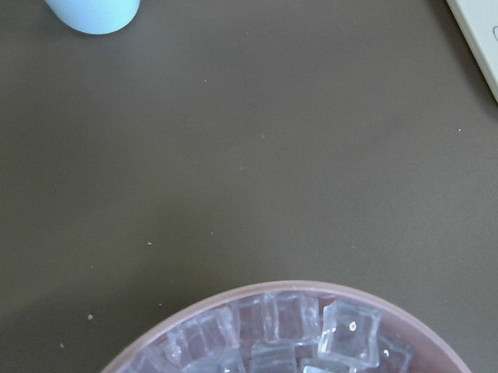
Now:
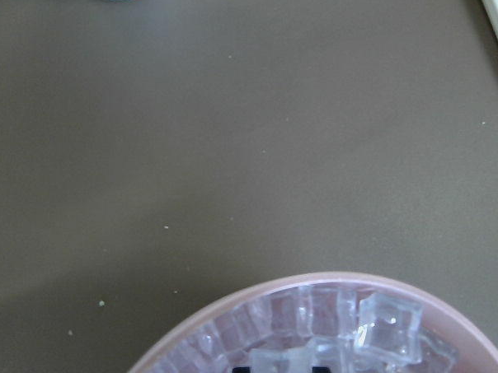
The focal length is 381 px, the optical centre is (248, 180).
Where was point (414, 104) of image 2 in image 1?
[388, 115]
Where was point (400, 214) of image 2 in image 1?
[378, 222]
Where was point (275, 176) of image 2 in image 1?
[253, 191]
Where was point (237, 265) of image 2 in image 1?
[219, 277]
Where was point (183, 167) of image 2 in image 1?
[164, 186]
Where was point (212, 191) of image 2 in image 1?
[192, 208]
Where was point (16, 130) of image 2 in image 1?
[9, 159]
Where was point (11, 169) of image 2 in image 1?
[5, 195]
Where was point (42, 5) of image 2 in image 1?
[30, 44]
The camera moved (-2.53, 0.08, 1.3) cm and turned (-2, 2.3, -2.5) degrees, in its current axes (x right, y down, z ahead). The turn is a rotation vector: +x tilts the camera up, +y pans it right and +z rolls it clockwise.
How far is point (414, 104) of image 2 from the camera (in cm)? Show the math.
In image 1: (388, 115)
Lens distortion: small
Without the rotation = (388, 115) rotated by (2, -2.3, 2.5) degrees = (375, 108)
Disparity in x = 375 - 414 = -39 px
Pixels from centre = 375 - 248 = 127 px
Depth = (focal length * move right - pixels from centre * move ahead) / disparity = (381 * (-2.53) - 127 * 1.3) / (-39) = (-963.93 - 165.1) / (-39) = -1129.03 / (-39) = 28.9 cm
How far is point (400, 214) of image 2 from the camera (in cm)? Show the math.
In image 1: (378, 222)
Lens distortion: small
Without the rotation = (378, 222) rotated by (2, -2.3, 2.5) degrees = (359, 213)
Disparity in x = 359 - 400 = -41 px
Pixels from centre = 359 - 248 = 111 px
Depth = (focal length * move right - pixels from centre * move ahead) / disparity = (381 * (-2.53) - 111 * 1.3) / (-41) = (-963.93 - 144.3) / (-41) = -1108.23 / (-41) = 27.0 cm
